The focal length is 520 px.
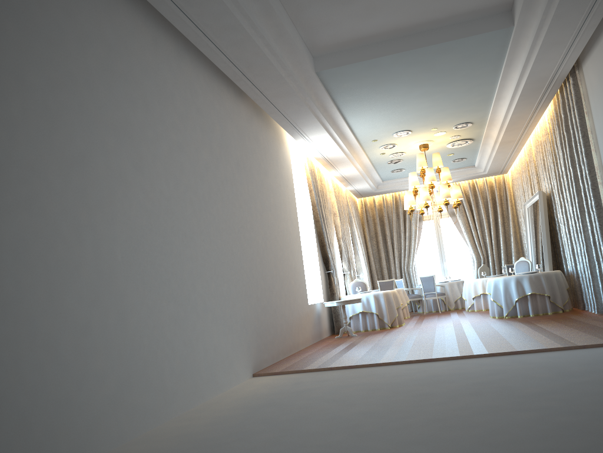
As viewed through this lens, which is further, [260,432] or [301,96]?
[301,96]

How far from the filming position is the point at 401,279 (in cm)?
1599

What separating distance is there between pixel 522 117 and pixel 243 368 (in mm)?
7895

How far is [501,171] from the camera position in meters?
16.6

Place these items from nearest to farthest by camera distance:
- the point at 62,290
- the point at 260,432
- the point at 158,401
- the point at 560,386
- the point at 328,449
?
the point at 328,449, the point at 62,290, the point at 260,432, the point at 560,386, the point at 158,401

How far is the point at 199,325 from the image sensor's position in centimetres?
574

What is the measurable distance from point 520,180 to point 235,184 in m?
10.6

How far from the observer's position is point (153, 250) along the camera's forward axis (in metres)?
5.05

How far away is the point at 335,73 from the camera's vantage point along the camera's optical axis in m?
8.19

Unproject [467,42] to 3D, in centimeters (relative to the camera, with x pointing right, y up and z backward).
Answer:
(244, 270, -766)

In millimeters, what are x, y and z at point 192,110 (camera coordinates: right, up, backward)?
(-1340, 1428, -6443)

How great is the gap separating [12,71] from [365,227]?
1506cm

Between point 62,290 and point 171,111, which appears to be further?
point 171,111

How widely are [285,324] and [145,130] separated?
14.9 feet

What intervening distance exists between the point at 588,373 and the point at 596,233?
4.95 meters

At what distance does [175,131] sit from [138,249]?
169 centimetres

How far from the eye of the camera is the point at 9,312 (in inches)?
129

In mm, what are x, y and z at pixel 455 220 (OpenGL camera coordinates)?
(5144, 207, -17444)

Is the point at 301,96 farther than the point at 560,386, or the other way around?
the point at 301,96

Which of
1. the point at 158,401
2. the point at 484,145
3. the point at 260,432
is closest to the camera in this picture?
the point at 260,432

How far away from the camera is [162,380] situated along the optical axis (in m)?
4.86

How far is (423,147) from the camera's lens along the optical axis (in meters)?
12.9

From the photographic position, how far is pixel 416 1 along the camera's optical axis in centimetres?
684
